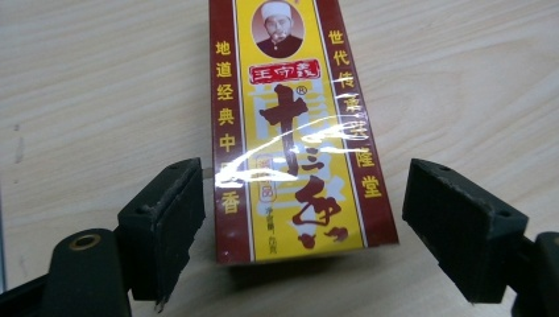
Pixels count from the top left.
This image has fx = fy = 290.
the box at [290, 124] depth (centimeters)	10.6
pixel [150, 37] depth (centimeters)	15.2
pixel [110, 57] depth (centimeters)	14.8
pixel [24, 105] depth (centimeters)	14.0
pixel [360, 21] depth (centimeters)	15.2
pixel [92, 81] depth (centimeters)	14.3
